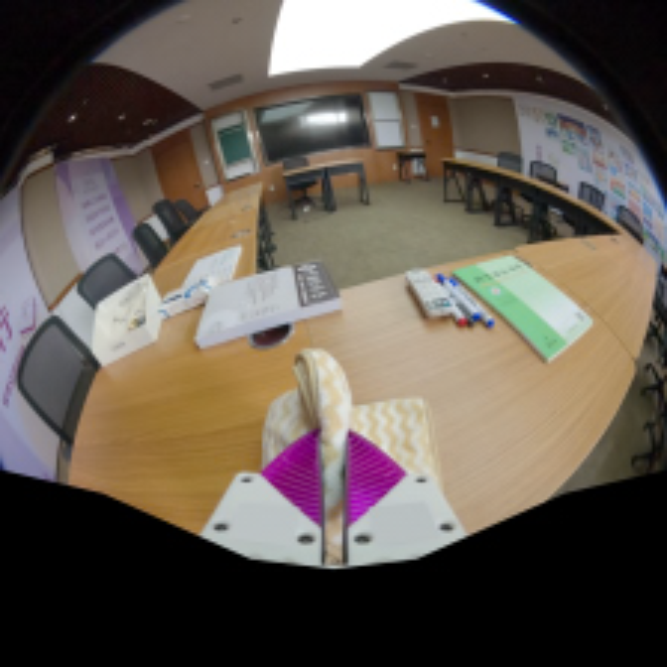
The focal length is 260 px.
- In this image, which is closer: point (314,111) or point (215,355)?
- It's point (215,355).
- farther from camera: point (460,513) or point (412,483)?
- Point (460,513) is more distant.
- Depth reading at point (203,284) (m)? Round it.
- Point (203,284) sits about 0.61 m away.
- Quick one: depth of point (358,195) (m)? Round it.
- It's about 4.46 m away.
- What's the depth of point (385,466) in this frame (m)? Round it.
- Estimated at 0.11 m.
